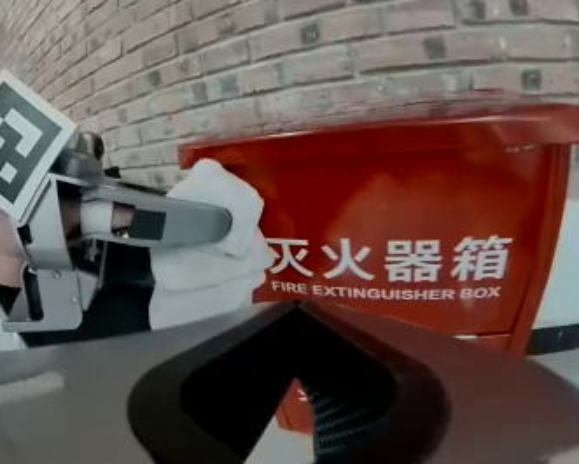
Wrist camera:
Q1. Tell me the distance between pixel (272, 212) and the white wad at pixel (209, 268). Reply in plain English.
A1. Roughly 7 centimetres.

Q2. What's the range from the camera to the white wad at pixel (209, 268)? Reply in plain English.
A2. Estimated at 21 centimetres.

Q3. Now determine: pixel (457, 135) or pixel (511, 65), which is farther from the camera? Reply in plain English.
A3. The more distant is pixel (511, 65).

Q4. Range to pixel (272, 212)? Reply in plain English.
A4. 24 centimetres from the camera.

Q5. Measure how far pixel (457, 135) and pixel (340, 79) are from each other. Reply in plain English.
A5. Best guess: 31 centimetres.

